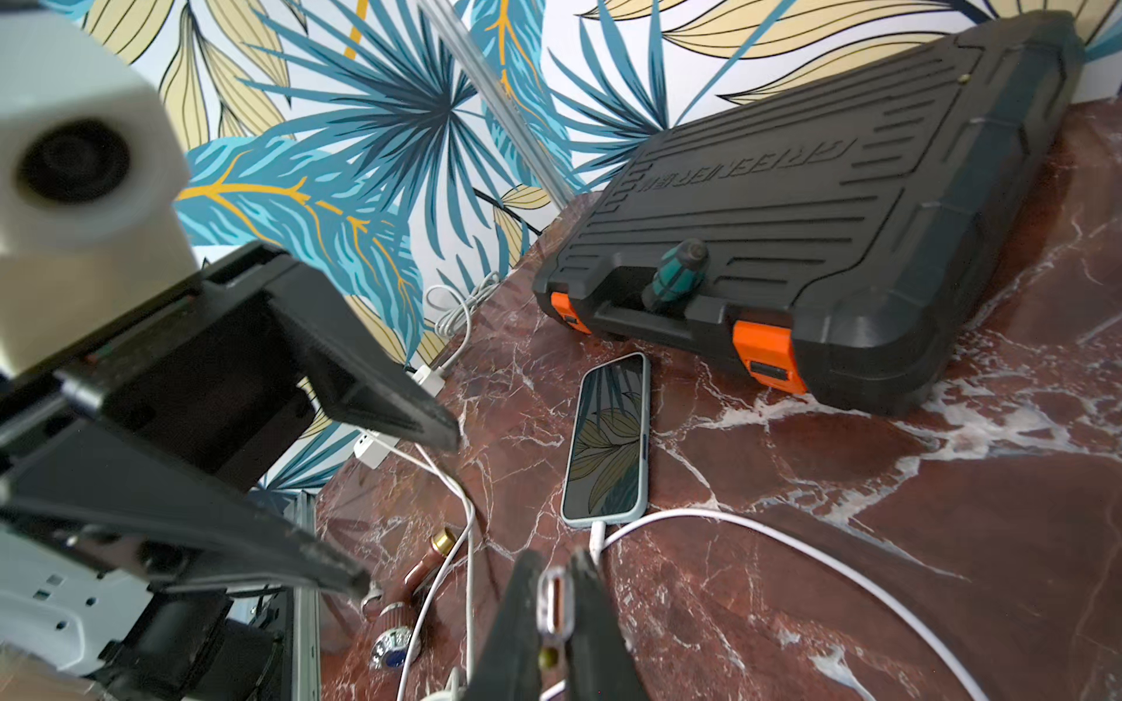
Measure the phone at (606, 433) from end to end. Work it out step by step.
True size ≈ 14.7 cm
Opposite edges: (604, 521), (608, 362)
Apparent size = √((608 − 604)² + (521 − 362)²) = 159 px
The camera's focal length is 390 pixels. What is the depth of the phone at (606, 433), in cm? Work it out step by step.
Depth = focal length × true size ÷ apparent size = 390 × 14.7 ÷ 159 = 36.1 cm
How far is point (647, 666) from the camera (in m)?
0.23
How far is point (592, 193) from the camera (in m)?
0.77
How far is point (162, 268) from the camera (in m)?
0.12
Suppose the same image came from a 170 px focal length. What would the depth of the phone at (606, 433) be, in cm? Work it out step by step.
Depth = focal length × true size ÷ apparent size = 170 × 14.7 ÷ 159 = 15.7 cm
